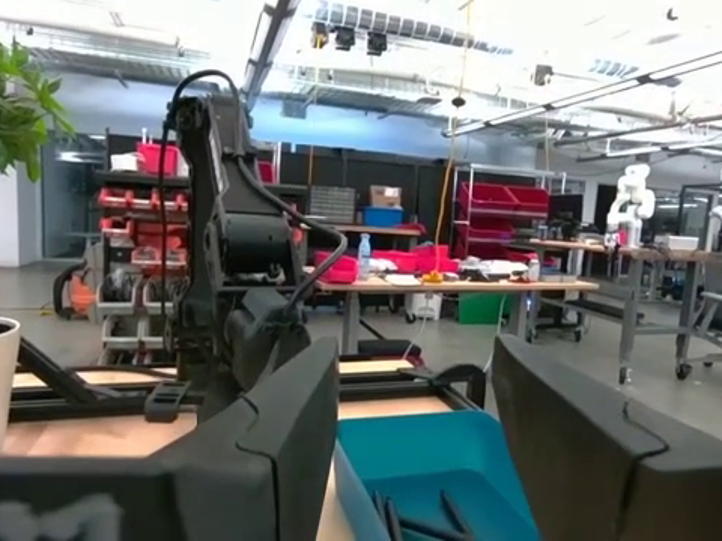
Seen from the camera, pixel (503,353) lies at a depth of 0.10 m.
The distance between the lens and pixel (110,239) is 2.21 m.
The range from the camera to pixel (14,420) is 0.59 m.
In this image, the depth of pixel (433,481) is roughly 0.51 m.
